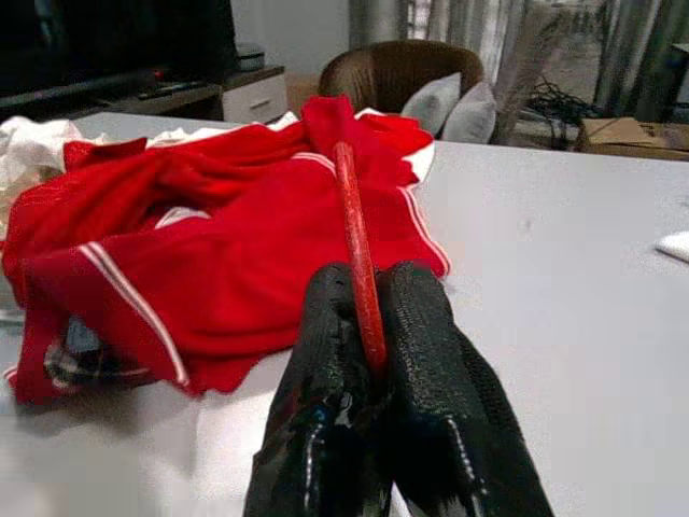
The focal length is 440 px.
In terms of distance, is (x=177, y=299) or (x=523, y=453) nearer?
(x=523, y=453)

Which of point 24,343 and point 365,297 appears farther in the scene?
point 24,343

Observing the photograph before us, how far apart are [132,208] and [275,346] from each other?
0.167 metres

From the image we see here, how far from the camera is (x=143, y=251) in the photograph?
224mm

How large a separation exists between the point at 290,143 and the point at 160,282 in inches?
11.12

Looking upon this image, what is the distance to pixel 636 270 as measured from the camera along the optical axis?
13.84 inches

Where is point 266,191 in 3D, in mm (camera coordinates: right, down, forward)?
(-60, -45, 328)

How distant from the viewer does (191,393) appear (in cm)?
22.5

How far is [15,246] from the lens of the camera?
0.888 feet

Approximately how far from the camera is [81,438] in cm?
20.3

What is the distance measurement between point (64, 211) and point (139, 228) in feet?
0.182

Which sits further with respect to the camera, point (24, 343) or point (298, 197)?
point (298, 197)

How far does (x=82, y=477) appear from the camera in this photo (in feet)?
0.618

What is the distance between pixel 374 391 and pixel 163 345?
7.53 inches

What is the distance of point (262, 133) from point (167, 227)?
0.254 meters

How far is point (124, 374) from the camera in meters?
0.233

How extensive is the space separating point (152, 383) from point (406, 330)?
0.680 feet

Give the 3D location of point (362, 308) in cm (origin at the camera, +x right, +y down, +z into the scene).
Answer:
(0.2, 0.9, 6.8)

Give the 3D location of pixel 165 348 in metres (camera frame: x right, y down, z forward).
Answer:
(-0.094, 0.050, 0.224)

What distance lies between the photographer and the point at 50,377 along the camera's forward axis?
222 mm

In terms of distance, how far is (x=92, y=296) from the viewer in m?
0.214

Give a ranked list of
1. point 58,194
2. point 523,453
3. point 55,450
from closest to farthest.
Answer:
point 523,453 → point 55,450 → point 58,194

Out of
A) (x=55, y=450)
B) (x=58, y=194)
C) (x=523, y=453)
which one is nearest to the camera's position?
(x=523, y=453)
